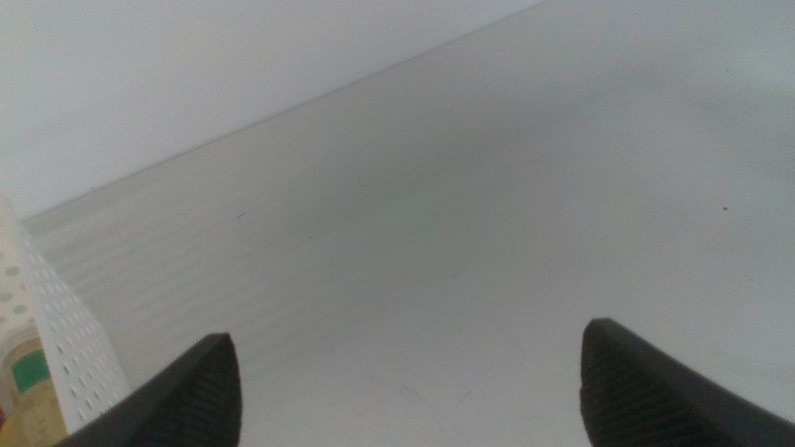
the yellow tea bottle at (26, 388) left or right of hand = left
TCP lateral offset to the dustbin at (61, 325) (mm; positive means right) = -199
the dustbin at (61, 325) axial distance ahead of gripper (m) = 0.19
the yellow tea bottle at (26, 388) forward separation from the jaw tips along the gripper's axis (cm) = 19
